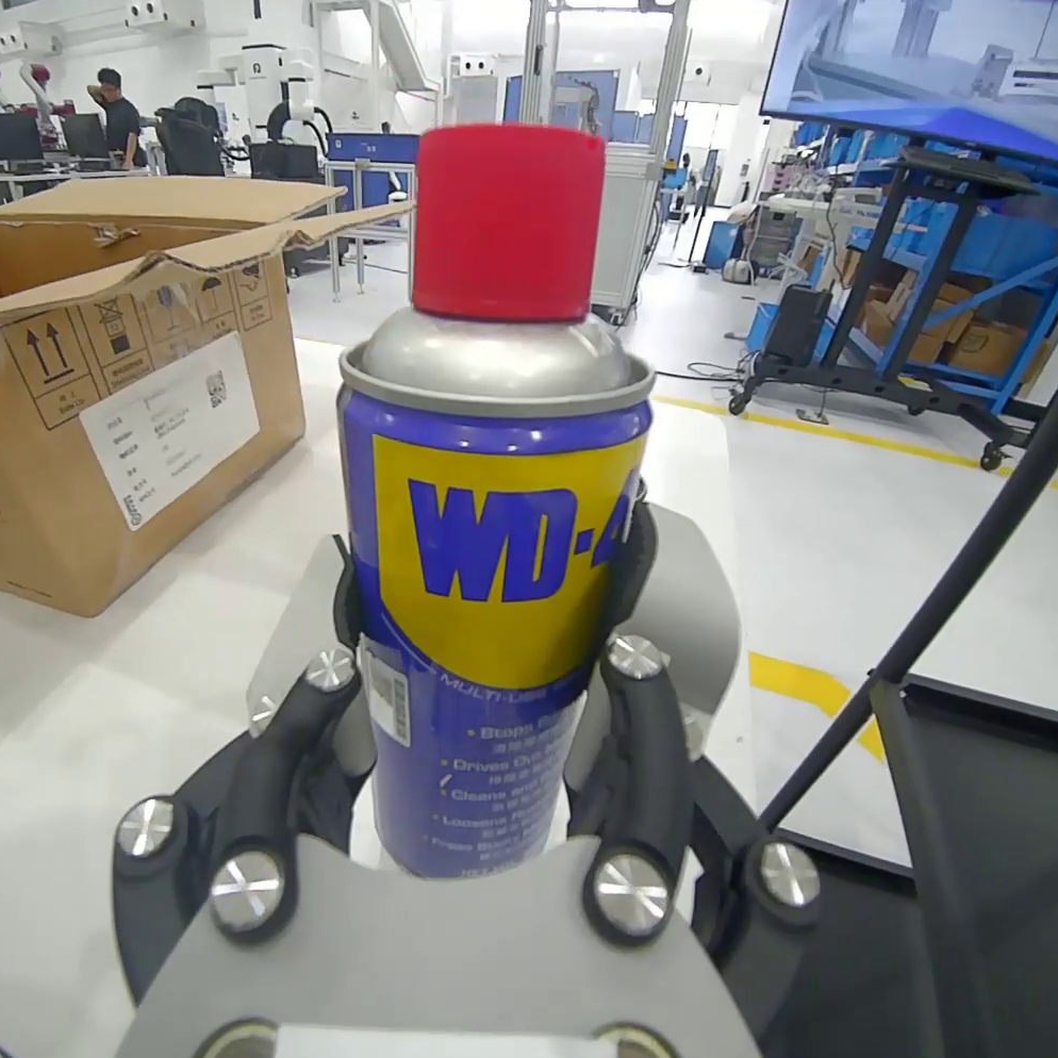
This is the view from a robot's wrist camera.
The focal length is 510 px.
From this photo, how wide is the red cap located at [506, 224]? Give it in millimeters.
30
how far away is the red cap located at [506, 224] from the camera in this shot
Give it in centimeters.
7.6
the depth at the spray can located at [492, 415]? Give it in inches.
3.1
